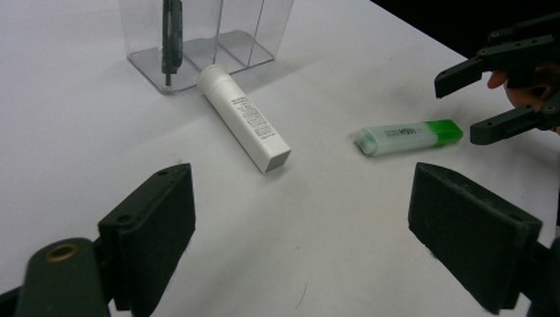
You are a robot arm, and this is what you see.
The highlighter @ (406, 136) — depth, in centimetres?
Roughly 24.3 centimetres
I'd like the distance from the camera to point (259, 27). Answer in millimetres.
Roughly 236 millimetres
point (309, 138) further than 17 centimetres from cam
Yep
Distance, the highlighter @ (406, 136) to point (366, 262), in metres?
Roughly 0.120 metres
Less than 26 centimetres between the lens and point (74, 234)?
Yep
